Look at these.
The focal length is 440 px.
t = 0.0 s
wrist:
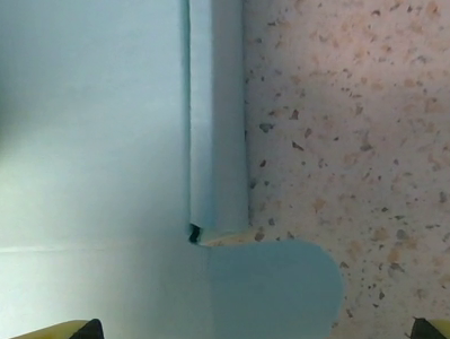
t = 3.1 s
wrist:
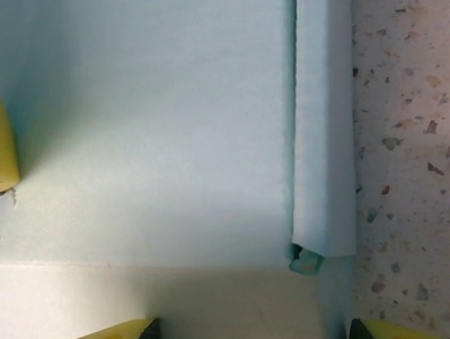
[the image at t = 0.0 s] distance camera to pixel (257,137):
14.2 cm.
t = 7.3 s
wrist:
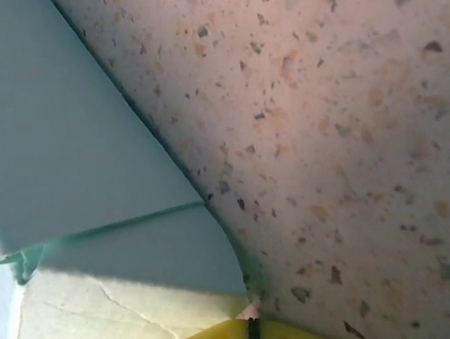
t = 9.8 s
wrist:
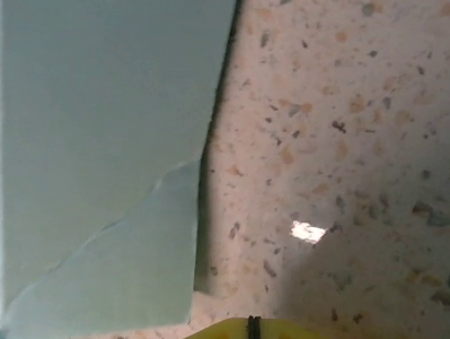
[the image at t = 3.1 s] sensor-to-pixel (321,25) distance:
8.0 cm.
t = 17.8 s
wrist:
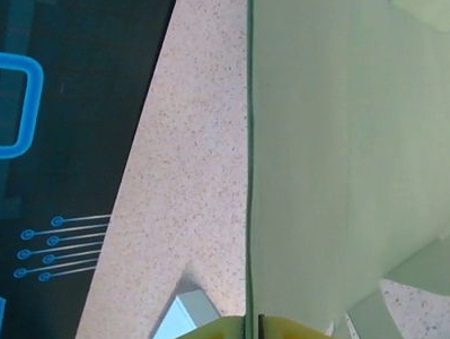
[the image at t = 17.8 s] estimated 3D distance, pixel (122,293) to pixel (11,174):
25.1 cm.
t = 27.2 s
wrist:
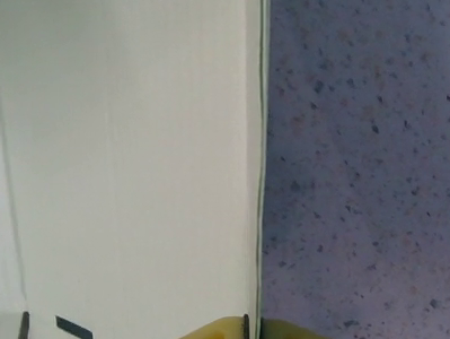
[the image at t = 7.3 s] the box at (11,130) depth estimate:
8.6 cm.
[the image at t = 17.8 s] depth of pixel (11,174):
57.1 cm.
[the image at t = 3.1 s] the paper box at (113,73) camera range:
9.8 cm.
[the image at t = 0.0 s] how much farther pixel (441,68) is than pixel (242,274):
2.4 cm.
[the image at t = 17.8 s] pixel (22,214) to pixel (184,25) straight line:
33.4 cm.
